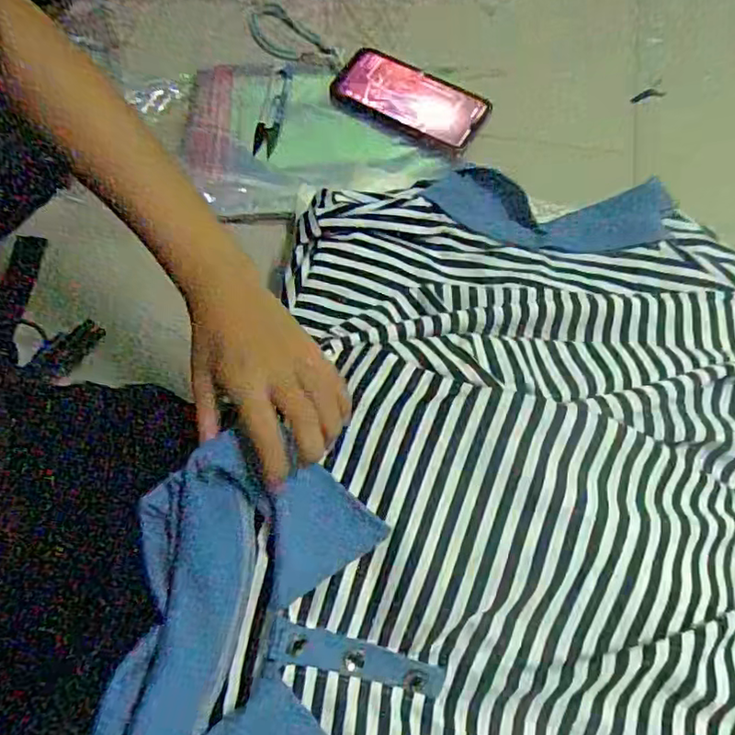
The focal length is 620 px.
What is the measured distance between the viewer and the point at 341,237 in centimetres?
52.2

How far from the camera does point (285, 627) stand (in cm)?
35.7

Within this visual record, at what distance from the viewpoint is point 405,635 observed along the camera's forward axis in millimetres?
366

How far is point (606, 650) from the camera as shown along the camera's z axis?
13.90 inches

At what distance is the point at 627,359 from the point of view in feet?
1.444

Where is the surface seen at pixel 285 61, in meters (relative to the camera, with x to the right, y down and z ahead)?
(-0.092, -0.343, 0.696)

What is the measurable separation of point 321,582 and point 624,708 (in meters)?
0.187

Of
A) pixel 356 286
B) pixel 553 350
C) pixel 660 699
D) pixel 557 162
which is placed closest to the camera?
pixel 660 699

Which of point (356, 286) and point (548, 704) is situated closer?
point (548, 704)

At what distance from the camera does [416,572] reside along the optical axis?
37.2 centimetres

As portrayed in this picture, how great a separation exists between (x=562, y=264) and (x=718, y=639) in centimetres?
29.5

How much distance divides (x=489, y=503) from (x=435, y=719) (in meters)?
0.127

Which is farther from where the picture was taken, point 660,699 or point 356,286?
point 356,286

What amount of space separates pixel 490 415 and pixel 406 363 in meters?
0.064

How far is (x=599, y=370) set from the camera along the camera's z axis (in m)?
0.431

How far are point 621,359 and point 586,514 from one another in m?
0.125

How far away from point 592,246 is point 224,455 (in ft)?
1.153

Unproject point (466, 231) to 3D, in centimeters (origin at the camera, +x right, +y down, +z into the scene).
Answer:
(8.4, -11.5, 53.0)

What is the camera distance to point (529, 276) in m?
0.516

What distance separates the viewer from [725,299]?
19.18 inches

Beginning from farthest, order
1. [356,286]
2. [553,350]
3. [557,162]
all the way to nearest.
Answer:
[557,162] → [356,286] → [553,350]

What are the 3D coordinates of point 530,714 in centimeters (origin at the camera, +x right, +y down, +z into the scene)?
(9.3, 19.7, 35.4)
